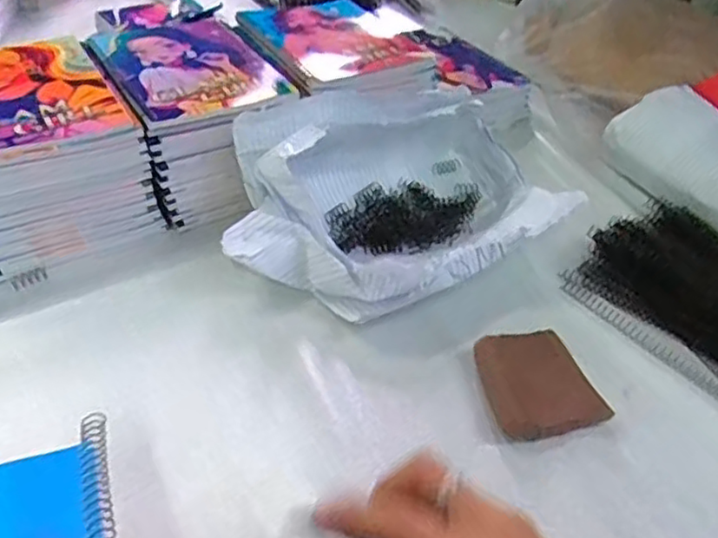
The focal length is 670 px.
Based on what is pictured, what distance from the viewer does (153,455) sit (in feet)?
1.537

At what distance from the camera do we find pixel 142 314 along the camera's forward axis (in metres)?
0.571

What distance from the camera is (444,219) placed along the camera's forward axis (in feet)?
2.267

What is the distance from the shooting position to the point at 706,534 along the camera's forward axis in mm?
460

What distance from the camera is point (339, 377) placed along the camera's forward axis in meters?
0.536

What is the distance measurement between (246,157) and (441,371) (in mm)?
273

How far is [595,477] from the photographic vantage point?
479mm

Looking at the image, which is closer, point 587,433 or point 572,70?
point 587,433

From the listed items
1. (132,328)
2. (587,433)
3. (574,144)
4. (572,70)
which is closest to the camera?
(587,433)

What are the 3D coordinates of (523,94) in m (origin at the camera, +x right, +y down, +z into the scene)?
(0.212, -0.225, 0.866)

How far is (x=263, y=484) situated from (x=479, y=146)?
430 millimetres

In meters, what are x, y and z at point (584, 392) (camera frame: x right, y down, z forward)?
(0.175, 0.096, 0.523)

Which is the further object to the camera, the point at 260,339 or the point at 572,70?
the point at 572,70

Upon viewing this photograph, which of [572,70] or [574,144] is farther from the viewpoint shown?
[572,70]

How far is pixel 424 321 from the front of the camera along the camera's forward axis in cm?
58.7

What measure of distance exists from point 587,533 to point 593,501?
0.026m

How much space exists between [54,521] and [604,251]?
0.518 m

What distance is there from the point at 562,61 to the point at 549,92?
2.92 inches

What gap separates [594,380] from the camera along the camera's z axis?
1.772ft

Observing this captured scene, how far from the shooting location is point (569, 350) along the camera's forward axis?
1.831 ft

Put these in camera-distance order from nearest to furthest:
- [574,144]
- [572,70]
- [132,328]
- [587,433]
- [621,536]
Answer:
[621,536] < [587,433] < [132,328] < [574,144] < [572,70]

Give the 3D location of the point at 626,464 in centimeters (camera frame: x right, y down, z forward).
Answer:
(19.4, 14.2, 48.8)

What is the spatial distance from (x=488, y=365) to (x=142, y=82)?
0.411 m
